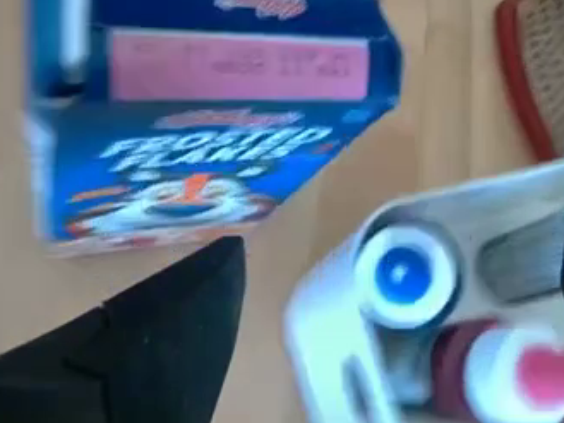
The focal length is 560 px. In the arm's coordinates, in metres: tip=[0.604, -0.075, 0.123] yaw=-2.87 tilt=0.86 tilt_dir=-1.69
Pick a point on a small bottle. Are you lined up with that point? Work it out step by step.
Small bottle: pixel (403, 268)
Going straight down, the gripper lands at: (248, 336)
Error right in the image ~ 0.023 m
Error up in the image ~ 0.011 m
Image right, in the arm's axes = (cos(yaw), sin(yaw)) = (cos(-2.87), sin(-2.87)) = (-0.963, -0.268)
Image up, in the arm's axes = (-sin(yaw), cos(yaw)) = (0.268, -0.963)
Move = error right * image right + error up * image up = 0.023 * (-0.963, -0.268) + 0.011 * (0.268, -0.963) = (-0.019, -0.017) m
New position = tip + move = (0.604, -0.075) + (-0.019, -0.017) = (0.585, -0.092) m
Distance to move = sqrt((-0.019)**2 + (-0.017)**2) = 0.025 m
Lined up (within 0.02 m)? 0.025 >= 0.02, so no
